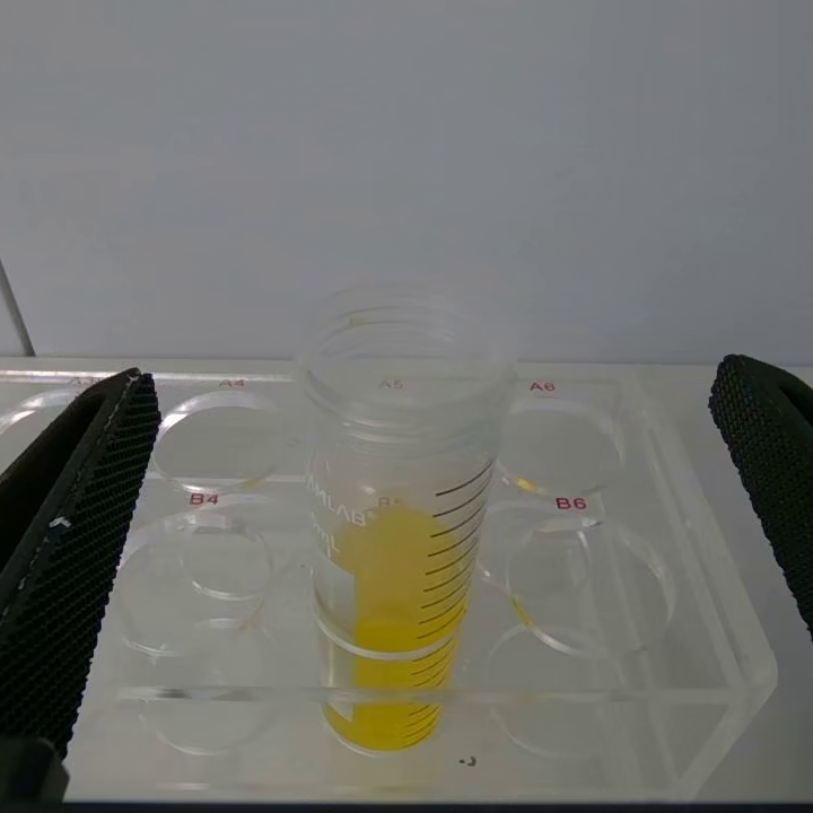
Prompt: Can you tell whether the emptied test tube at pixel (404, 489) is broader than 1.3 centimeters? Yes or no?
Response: yes

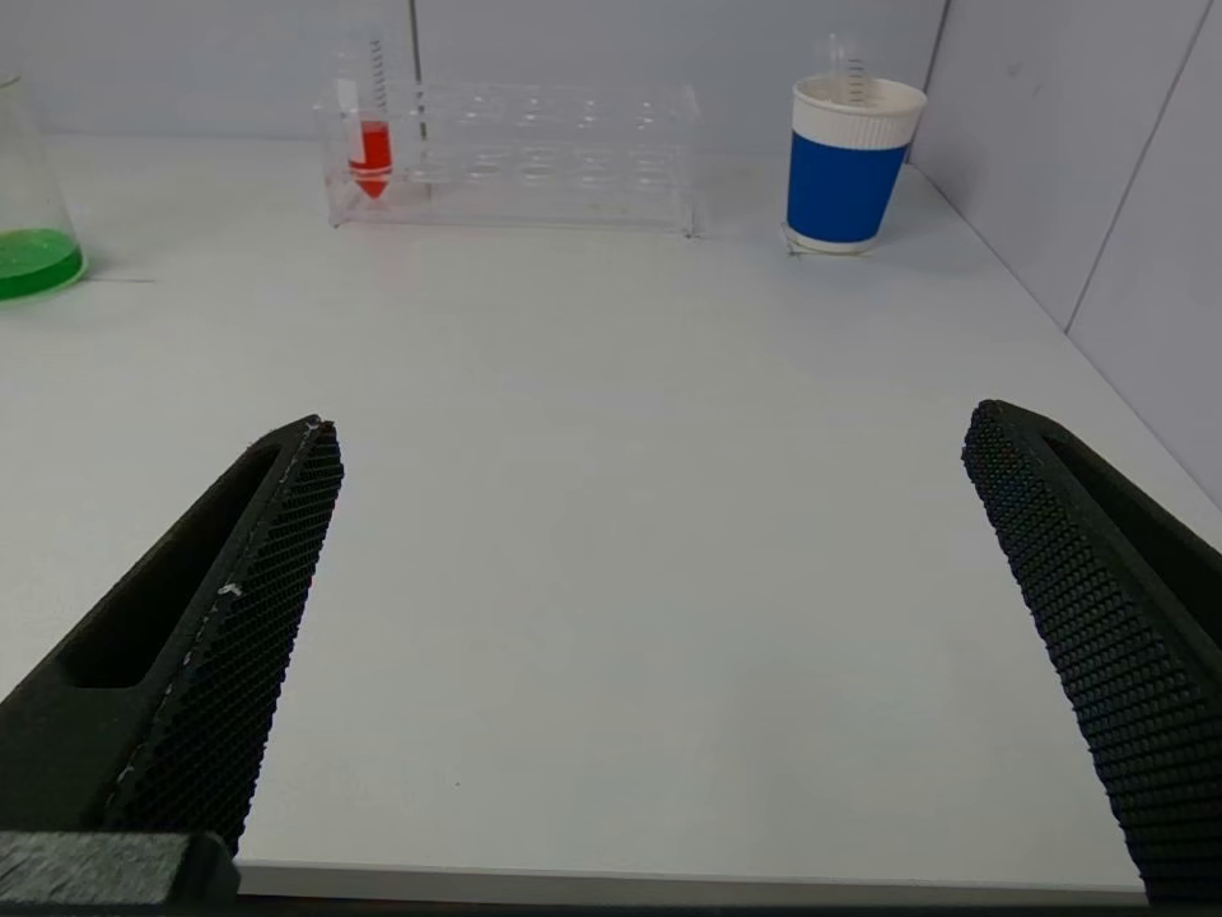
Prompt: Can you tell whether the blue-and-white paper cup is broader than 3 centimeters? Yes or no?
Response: yes

